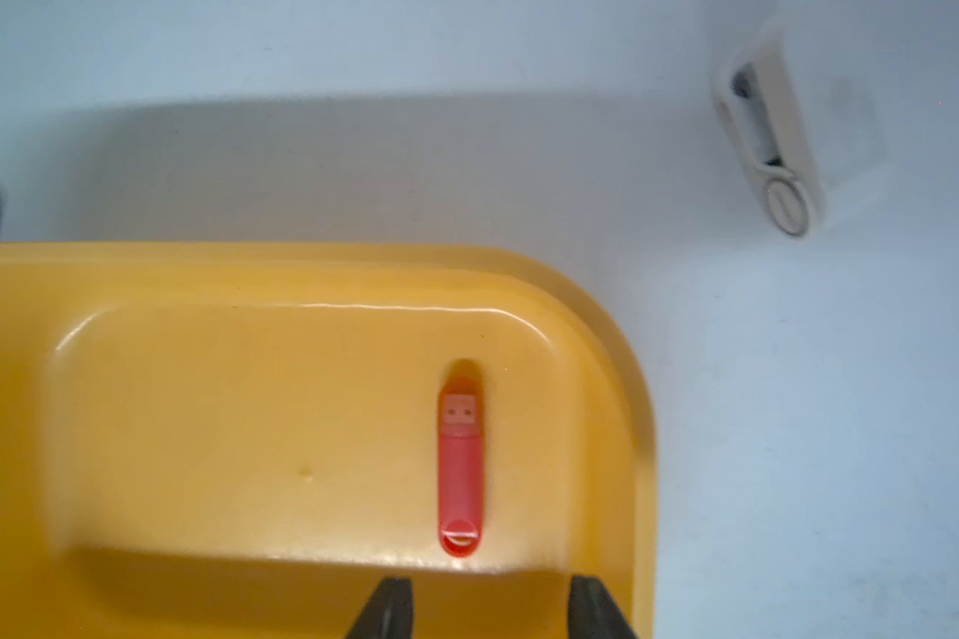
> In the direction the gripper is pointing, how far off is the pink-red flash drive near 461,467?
0.080 meters
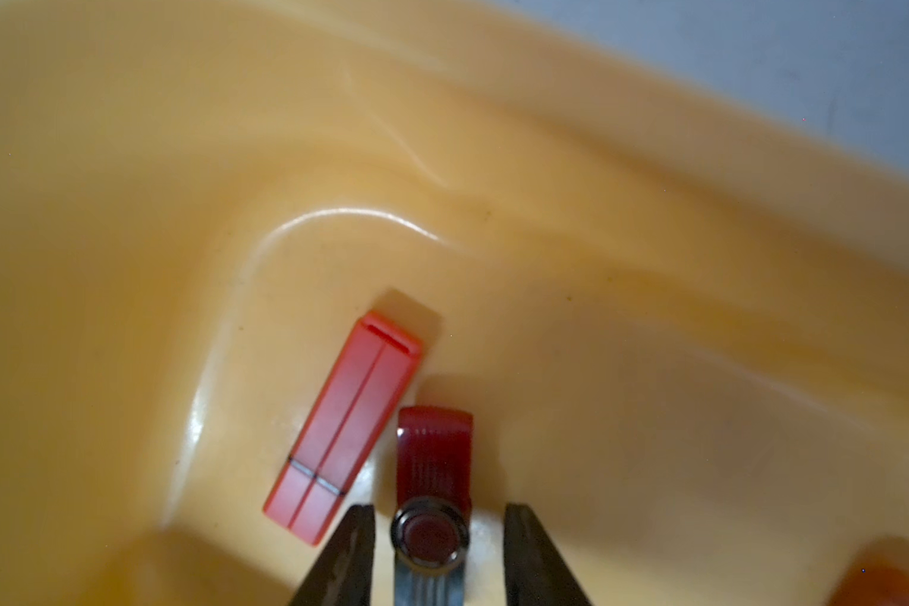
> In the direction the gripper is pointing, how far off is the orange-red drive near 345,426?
0.009 meters
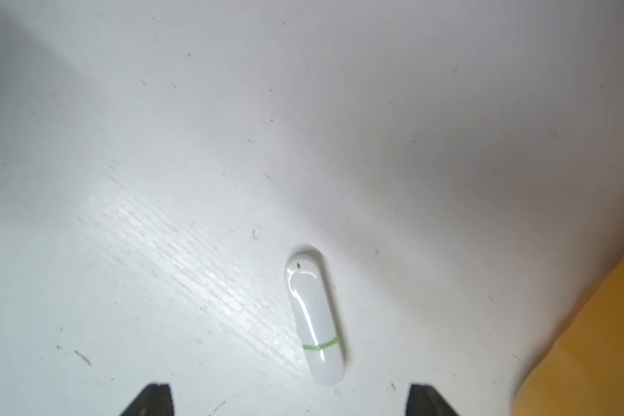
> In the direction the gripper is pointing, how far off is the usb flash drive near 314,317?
0.064 meters
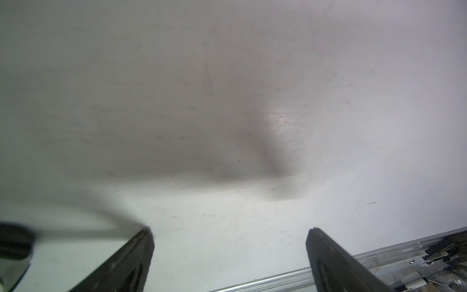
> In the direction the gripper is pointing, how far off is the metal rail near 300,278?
0.061 meters
